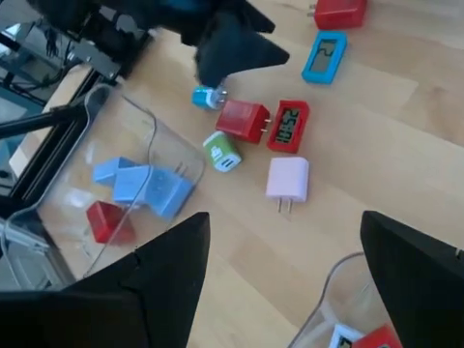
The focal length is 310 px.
**Question:** With x increasing toward the image's left edge, which of the red block at <240, 122> or the blue block at <104, 170> has the smaller x?
**Answer:** the red block

**Question:** If the red block at <240, 122> and the blue block at <104, 170> were swept leftward together in the camera's view, which of the blue block at <104, 170> or the red block at <240, 122> would be at the back, liable to be bumped from behind?
**Answer:** the red block

